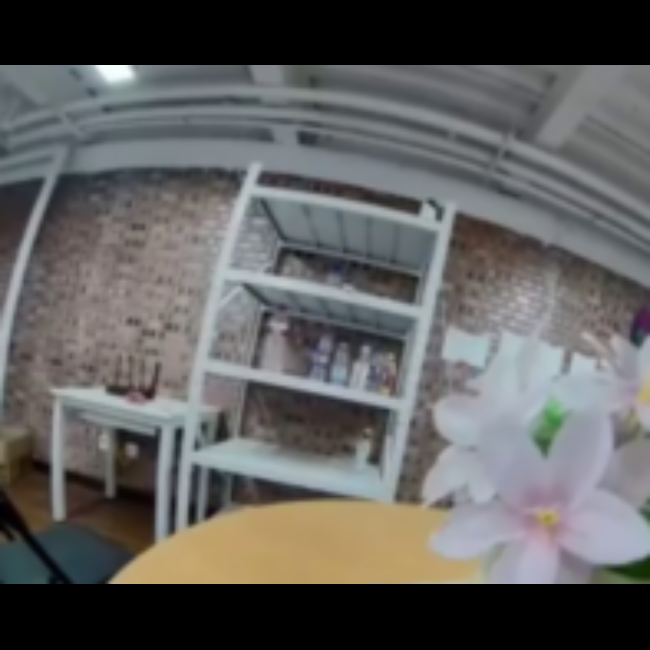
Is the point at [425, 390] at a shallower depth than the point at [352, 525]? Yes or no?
no
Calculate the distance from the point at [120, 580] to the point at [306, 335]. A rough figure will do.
Around 6 feet, point to point.
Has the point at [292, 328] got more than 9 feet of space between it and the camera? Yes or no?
no
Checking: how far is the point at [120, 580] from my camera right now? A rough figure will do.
1 foot, roughly.
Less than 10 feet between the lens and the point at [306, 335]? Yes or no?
yes
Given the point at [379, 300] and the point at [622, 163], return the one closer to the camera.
The point at [379, 300] is closest.
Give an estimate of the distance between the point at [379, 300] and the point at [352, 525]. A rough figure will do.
The distance is about 4 feet.
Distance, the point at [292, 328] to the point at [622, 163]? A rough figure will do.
They're about 8 feet apart.
